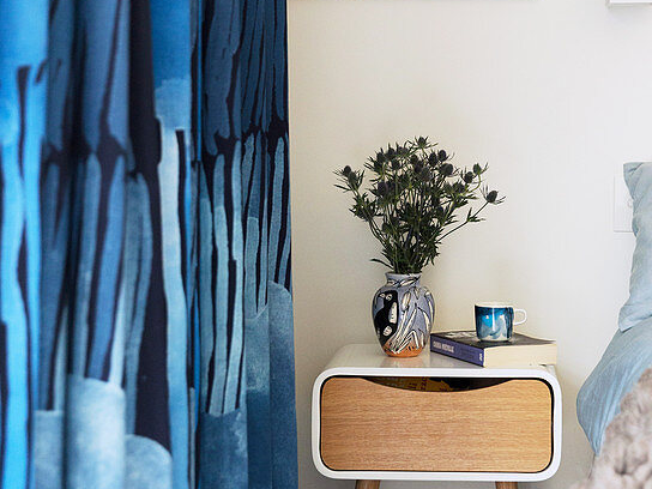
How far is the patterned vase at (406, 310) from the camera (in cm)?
229.5
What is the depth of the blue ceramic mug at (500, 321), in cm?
227.9
